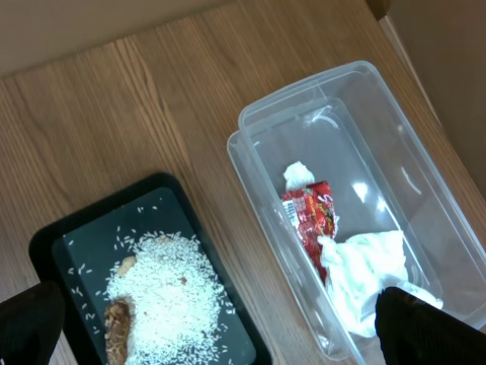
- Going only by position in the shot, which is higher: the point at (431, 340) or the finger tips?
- the finger tips
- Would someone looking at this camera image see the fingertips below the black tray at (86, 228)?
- yes
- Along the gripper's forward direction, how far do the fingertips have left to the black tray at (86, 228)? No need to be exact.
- around 27 cm
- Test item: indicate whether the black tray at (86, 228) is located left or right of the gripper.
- left
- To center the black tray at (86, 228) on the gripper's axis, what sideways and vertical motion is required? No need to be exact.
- 17 cm to the left, 16 cm down
